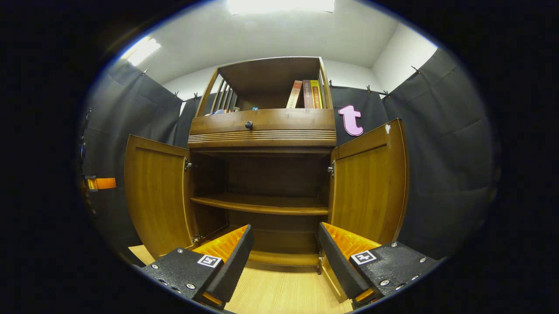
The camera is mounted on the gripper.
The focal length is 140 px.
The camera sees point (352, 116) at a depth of 38 in.
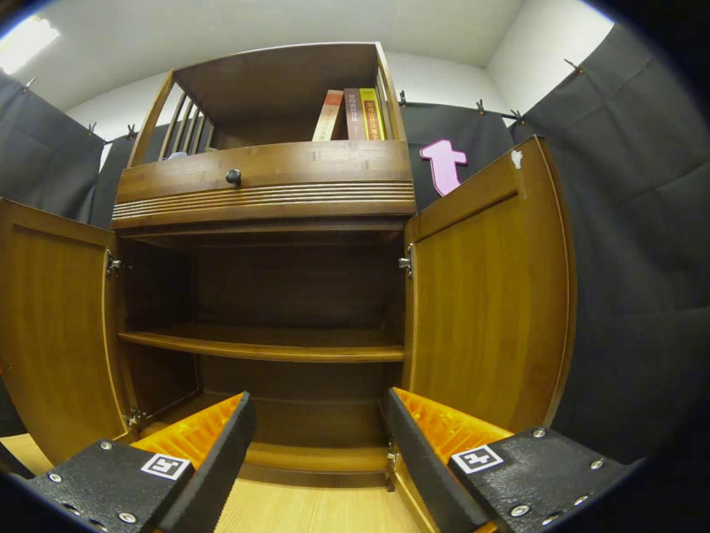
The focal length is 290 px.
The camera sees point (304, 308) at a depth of 32 in.
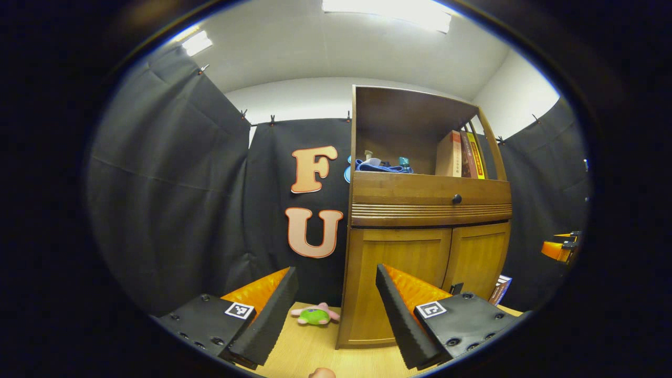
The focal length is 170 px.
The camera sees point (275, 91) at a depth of 73 in.
